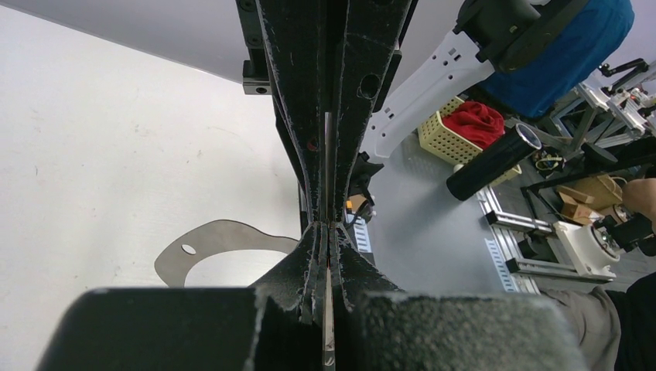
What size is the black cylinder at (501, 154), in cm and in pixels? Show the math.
Actual size ~ 21.6 cm
Endpoints: (449, 191), (533, 132)
Apparent size = sqrt((533 - 449)**2 + (191 - 132)**2) = 103 px
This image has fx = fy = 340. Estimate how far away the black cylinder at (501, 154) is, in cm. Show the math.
Distance = focal length * actual size / apparent size = 340 * 21.6 / 103 = 71.3 cm
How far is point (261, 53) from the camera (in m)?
0.178
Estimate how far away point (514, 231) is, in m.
0.857
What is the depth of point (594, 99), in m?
2.454
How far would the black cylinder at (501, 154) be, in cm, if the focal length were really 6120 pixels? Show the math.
Distance = focal length * actual size / apparent size = 6120 * 21.6 / 103 = 1283.4 cm
